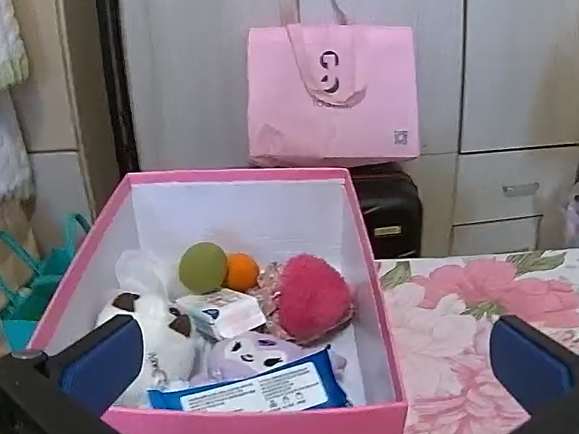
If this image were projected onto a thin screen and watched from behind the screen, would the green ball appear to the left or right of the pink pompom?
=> Right
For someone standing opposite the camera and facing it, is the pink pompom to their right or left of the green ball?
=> Left
